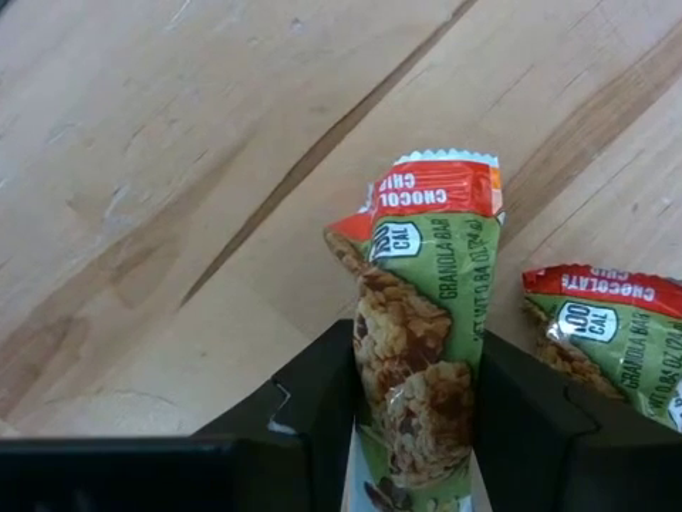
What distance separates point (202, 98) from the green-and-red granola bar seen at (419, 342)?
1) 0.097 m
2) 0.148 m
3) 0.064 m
3)

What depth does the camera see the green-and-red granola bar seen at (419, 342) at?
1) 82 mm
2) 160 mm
1)

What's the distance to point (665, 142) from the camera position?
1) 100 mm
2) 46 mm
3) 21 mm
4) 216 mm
1)

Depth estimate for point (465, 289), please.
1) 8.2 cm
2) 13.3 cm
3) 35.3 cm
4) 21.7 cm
1)

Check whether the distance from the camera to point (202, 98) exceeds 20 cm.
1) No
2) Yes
1)

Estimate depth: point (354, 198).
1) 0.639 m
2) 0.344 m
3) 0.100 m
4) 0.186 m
3)

